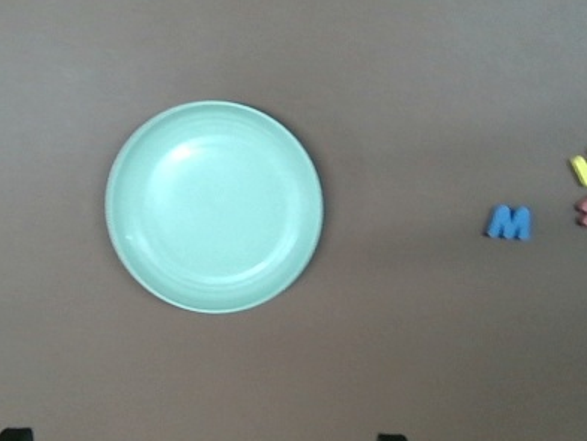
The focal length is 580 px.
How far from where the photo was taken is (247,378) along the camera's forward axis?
59.4cm

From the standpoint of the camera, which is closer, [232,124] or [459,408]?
[232,124]

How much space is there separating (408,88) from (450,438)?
36.6 cm

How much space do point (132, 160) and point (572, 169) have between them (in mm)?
419

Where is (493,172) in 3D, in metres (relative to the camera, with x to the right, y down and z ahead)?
(0.190, -0.045, 0.574)

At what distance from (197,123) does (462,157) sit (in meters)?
0.253

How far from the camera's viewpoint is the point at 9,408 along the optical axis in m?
0.581

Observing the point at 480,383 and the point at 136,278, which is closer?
the point at 136,278

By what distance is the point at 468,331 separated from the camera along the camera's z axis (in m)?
0.601

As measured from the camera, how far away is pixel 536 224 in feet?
1.925

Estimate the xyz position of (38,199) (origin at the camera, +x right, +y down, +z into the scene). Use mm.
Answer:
(-249, -21, 545)

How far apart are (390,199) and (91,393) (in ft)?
1.198

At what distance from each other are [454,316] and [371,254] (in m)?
0.108

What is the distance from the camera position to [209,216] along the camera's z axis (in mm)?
556

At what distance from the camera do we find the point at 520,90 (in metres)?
0.562

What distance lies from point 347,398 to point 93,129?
0.373m

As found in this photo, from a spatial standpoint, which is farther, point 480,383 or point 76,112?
point 480,383

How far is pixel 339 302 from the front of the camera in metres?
0.586

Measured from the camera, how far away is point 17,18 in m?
0.515

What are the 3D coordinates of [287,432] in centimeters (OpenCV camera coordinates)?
(-0.7, 22.5, 60.8)

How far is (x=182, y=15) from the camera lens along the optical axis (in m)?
0.526
